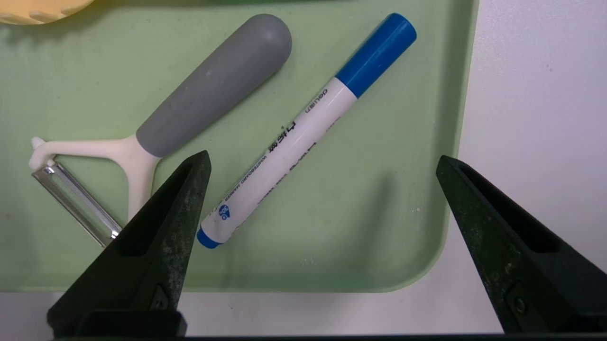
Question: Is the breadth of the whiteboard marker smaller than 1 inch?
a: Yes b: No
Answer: a

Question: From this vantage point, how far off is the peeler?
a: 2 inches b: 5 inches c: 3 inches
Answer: b

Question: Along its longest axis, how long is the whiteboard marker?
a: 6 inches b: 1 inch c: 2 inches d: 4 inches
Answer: a

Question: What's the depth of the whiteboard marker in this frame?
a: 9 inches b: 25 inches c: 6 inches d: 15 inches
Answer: c

